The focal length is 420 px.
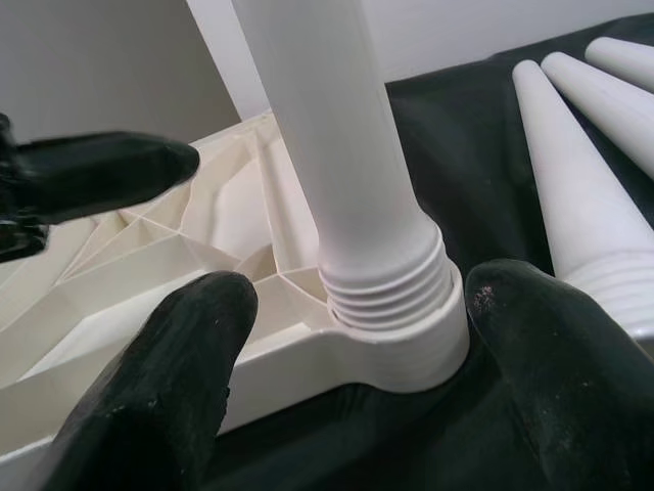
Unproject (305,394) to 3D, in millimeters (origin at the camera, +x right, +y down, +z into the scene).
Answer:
(-8, 59, 160)

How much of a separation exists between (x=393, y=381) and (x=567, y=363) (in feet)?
0.288

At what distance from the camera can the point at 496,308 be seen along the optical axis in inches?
3.44

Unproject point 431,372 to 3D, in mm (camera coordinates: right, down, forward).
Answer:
(36, 45, 143)

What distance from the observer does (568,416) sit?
6.5 centimetres

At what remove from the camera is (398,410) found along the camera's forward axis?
14.5 cm

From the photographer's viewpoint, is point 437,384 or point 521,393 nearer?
point 521,393

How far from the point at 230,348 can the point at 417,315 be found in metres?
0.070

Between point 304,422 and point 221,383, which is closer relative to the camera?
point 221,383

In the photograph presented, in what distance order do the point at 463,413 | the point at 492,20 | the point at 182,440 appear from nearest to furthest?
the point at 182,440
the point at 463,413
the point at 492,20

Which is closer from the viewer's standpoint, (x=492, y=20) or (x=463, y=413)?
(x=463, y=413)

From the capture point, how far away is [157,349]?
6.6 centimetres

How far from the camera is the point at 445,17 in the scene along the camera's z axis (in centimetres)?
48.8

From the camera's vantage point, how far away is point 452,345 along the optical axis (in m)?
0.140

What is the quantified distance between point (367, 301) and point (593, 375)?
76 millimetres

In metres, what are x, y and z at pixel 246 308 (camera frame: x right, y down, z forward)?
(-0.018, 0.015, 0.093)

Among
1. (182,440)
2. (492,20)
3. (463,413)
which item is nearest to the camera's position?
(182,440)

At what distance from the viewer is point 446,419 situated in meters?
0.136

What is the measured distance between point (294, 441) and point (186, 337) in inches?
3.89

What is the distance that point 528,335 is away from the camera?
0.247 feet

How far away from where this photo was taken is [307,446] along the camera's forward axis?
0.482 ft

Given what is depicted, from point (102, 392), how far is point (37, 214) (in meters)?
0.120
